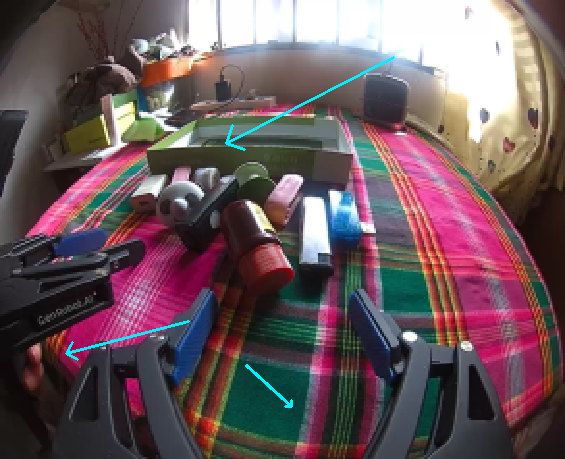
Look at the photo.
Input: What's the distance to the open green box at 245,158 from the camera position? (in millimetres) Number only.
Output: 211
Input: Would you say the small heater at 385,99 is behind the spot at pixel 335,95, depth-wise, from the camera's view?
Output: no
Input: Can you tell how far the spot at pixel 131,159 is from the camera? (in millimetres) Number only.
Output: 308
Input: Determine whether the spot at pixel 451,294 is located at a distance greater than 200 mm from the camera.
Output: no
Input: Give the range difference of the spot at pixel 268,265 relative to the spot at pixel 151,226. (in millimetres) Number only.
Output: -62
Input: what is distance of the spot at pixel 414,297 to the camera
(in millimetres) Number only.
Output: 120
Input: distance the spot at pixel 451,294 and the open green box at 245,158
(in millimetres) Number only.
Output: 221
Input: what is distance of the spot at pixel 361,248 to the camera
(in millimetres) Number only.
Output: 153
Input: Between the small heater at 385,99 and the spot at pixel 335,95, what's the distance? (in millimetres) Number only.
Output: 251
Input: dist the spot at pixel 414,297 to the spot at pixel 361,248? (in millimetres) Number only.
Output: 54
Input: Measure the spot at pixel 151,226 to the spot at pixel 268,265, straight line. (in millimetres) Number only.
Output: 130
